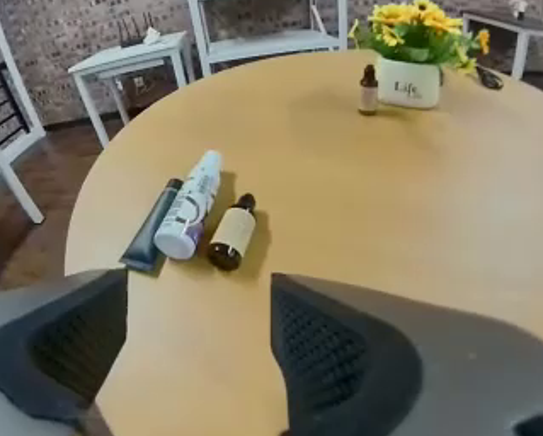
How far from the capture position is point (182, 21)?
5.461ft

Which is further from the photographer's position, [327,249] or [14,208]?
[14,208]

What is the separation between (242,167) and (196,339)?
221 mm

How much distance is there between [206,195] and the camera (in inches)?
10.40

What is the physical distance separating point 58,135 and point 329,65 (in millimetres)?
2923

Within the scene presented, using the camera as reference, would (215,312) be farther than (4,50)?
No

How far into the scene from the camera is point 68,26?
1446 millimetres

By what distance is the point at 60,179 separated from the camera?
1563 mm

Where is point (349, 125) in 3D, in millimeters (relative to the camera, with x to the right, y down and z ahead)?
(132, -143, 406)

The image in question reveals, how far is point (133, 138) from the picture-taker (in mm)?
418

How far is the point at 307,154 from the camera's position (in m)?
0.356

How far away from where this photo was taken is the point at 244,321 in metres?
0.207

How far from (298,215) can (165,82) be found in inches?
94.27

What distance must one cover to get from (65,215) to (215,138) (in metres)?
1.507

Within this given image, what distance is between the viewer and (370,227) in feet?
0.877

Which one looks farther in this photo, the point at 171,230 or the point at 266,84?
the point at 266,84

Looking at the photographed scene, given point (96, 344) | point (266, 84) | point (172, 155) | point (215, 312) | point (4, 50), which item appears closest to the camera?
point (96, 344)

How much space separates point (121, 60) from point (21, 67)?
6.075 feet

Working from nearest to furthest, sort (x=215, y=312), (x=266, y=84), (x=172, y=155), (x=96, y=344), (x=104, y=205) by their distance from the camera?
1. (x=96, y=344)
2. (x=215, y=312)
3. (x=104, y=205)
4. (x=172, y=155)
5. (x=266, y=84)

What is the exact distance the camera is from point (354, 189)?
0.998 feet

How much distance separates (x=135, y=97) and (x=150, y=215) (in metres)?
2.489

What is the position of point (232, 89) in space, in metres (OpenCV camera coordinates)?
(-0.084, -0.304, 0.556)

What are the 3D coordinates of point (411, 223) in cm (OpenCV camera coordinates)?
(14.3, 1.1, 26.7)
